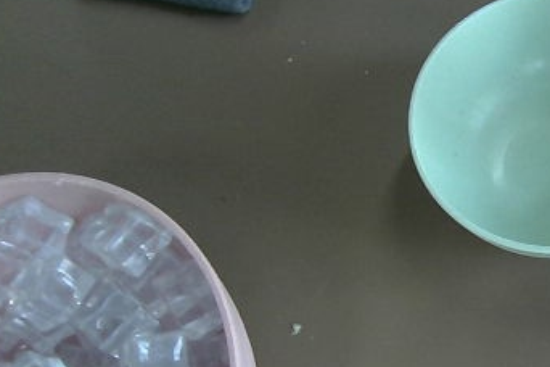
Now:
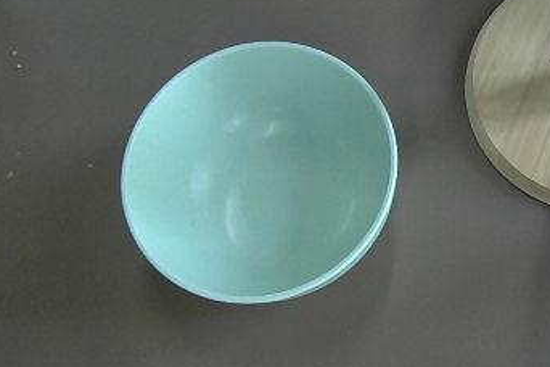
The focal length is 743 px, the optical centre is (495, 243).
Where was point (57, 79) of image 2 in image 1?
out of view
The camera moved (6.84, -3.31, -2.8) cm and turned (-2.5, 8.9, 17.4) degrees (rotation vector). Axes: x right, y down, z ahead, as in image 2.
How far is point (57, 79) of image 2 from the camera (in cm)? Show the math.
In image 1: out of view, so can't triangulate
Depth by eye ≈ 43.9 cm
